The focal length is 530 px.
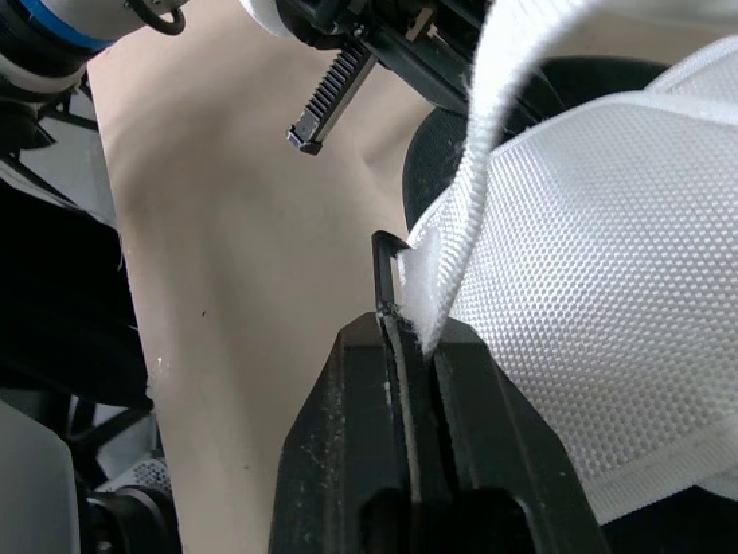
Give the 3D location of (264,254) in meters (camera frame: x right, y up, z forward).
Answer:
(-0.047, 0.010, 0.235)

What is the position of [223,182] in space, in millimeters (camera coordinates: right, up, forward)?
(-75, 48, 268)

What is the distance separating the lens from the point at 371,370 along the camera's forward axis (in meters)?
0.068

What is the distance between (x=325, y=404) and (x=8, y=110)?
11.26 inches

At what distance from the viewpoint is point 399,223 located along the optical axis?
20.3cm

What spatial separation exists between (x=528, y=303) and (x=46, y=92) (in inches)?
10.68

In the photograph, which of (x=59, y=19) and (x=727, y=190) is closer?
(x=727, y=190)

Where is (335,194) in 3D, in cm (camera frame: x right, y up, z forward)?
(-1.5, 3.5, 22.5)

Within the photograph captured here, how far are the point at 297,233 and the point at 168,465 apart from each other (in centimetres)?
11.5

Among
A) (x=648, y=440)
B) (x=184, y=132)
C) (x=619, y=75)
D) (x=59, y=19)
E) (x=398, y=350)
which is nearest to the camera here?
(x=398, y=350)

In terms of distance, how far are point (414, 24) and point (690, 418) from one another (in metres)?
0.126

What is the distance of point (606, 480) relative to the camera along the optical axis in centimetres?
9.6

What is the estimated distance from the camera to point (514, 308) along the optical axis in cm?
11.7

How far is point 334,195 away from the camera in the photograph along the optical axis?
225 mm

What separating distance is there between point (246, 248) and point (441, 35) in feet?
0.426

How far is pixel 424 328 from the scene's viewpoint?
0.077 metres

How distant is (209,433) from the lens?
21.8 centimetres

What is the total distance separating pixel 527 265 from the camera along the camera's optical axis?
121 mm

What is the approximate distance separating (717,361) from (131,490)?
348 millimetres

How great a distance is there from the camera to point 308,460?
0.060 meters

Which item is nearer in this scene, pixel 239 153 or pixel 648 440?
pixel 648 440

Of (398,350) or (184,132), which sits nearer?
(398,350)

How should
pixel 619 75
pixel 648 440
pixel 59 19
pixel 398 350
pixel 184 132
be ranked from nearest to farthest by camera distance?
pixel 398 350 < pixel 648 440 < pixel 619 75 < pixel 59 19 < pixel 184 132
